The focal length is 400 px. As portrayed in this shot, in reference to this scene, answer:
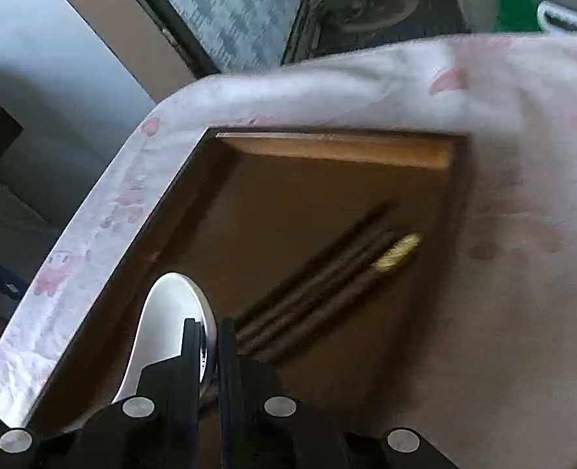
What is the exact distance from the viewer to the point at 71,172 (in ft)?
2.94

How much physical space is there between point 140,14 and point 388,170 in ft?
2.03

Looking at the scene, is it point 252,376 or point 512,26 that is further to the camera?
point 512,26

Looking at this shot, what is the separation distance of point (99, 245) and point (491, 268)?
0.920 feet

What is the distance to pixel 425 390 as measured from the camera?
0.15 meters

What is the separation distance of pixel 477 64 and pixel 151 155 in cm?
28.1

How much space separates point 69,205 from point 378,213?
42.62 inches

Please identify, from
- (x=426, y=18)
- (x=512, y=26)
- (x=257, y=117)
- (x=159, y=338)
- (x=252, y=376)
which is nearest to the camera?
(x=252, y=376)

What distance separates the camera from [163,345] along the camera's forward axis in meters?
0.15

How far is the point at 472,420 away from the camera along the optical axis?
13.4 cm

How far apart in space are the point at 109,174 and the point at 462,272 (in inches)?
12.84

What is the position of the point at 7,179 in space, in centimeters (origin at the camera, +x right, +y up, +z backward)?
(-84.1, 16.8, -98.3)

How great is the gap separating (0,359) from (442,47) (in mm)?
439

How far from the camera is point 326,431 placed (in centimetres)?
7.8

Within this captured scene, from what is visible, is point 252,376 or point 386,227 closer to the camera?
point 252,376

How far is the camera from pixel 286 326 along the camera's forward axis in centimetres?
18.1

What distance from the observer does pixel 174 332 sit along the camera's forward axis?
14.9cm

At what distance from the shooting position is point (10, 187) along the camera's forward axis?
1023 millimetres

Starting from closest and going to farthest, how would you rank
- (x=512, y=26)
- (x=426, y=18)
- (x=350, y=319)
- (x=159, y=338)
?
(x=159, y=338), (x=350, y=319), (x=512, y=26), (x=426, y=18)

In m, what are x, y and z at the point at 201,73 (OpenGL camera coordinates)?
(-0.184, 0.362, -0.831)

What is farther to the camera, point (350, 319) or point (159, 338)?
point (350, 319)

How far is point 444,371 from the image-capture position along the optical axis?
0.15 meters

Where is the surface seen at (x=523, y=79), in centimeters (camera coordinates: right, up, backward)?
(15.7, 9.5, -21.2)
